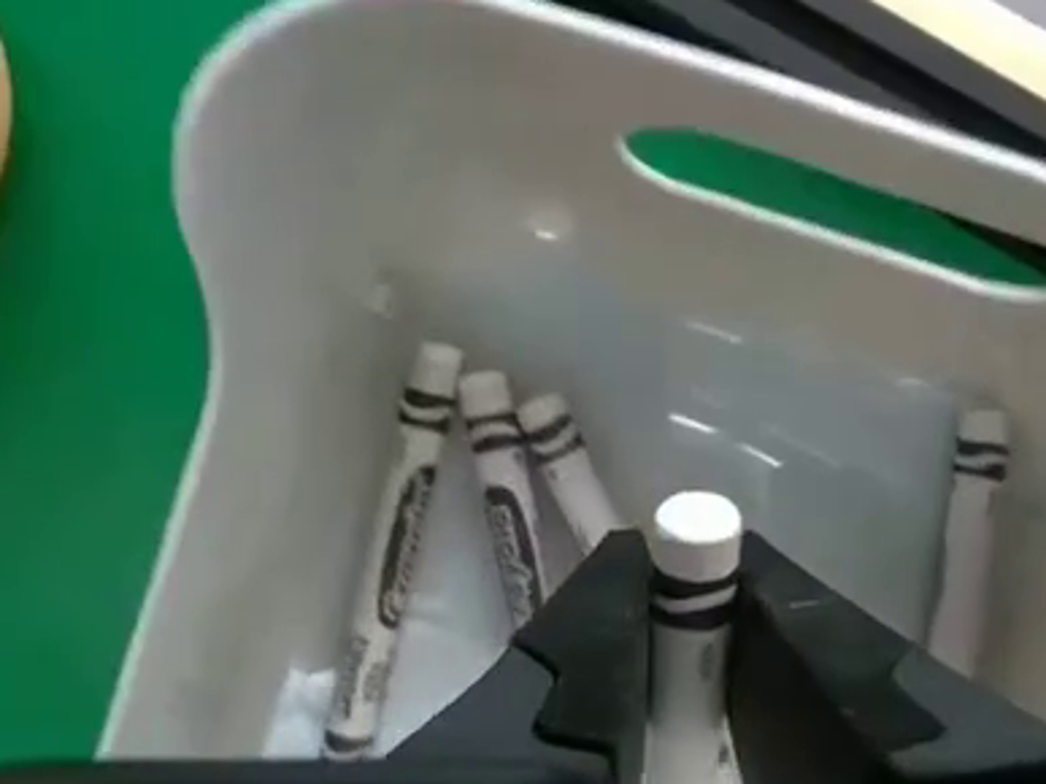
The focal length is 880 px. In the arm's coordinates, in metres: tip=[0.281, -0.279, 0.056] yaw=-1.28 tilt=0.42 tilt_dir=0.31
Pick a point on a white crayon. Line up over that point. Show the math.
White crayon: pixel (685, 625)
Where the gripper would land: (677, 548)
Offset right in the picture ~ -0.002 m
Offset up in the picture ~ -0.005 m
Picture right, in the arm's axes = (cos(yaw), sin(yaw)) = (cos(-1.28), sin(-1.28)) = (0.287, -0.958)
Picture up, in the arm's axes = (-sin(yaw), cos(yaw)) = (0.958, 0.287)
Move = offset right * picture right + offset up * picture up = -0.002 * (0.287, -0.958) + (-0.005) * (0.958, 0.287) = (-0.005, 0.000) m
Target = tip + move = (0.281, -0.279) + (-0.005, 0.000) = (0.276, -0.279) m
Distance to move = sqrt((-0.005)**2 + 0.000**2) = 0.005 m
Lined up to begin with (within 0.02 m)? 0.005 < 0.02, so yes
